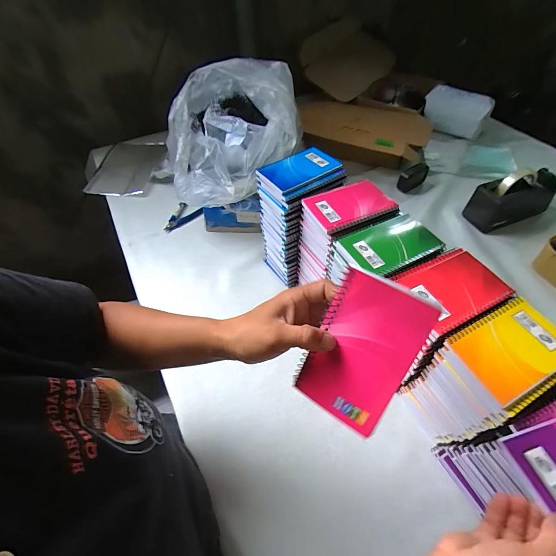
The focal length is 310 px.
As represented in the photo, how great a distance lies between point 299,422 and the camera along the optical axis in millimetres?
498

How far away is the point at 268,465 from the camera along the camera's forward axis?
471 mm

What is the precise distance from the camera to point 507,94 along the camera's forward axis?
4.259ft

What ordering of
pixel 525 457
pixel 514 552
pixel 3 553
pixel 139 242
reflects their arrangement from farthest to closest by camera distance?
pixel 139 242
pixel 525 457
pixel 514 552
pixel 3 553

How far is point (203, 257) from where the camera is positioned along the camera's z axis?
70.4 centimetres

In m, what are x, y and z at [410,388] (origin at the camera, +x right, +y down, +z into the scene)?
(0.203, 0.170, 0.477)

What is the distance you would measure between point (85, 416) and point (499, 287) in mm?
468

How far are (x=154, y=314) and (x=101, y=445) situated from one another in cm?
15.6

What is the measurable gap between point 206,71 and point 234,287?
46.5 centimetres

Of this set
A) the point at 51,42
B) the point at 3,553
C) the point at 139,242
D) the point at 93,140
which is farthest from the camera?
the point at 93,140

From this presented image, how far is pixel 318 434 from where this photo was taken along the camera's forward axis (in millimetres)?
489

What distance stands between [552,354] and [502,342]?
0.166 feet

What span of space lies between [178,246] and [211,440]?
0.429 m

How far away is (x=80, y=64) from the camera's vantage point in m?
0.895

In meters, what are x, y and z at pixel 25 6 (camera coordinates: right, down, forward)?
(-0.612, -0.659, 0.753)

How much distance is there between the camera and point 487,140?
97.8cm

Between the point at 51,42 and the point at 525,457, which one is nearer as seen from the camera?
the point at 525,457

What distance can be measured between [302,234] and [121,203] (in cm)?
54.9

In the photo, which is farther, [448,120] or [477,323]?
[448,120]

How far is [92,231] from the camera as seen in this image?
121.4cm

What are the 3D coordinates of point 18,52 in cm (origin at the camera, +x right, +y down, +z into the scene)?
(-67.9, -59.0, 81.3)

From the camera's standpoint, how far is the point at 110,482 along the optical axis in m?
0.221

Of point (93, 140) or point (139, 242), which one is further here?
point (93, 140)
